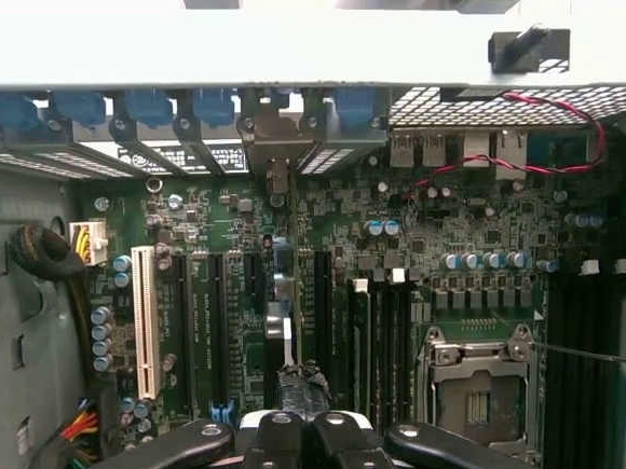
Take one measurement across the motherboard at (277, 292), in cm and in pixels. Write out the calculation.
True span ≈ 27.4 cm
Endpoints: (91, 286), (547, 301)
Span in pixels = √((547 - 91)² + (301 - 286)²) = 456 px
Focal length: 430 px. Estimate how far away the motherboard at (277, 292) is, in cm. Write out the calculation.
Distance from the camera = focal length · true span / span in pixels = 430 · 27.4 / 456 = 25.8 cm
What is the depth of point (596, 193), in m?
0.255
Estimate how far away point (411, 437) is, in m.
0.100
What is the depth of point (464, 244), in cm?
25.3
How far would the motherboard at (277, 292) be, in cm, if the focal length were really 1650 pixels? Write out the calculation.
Distance from the camera = focal length · true span / span in pixels = 1650 · 27.4 / 456 = 99.1 cm
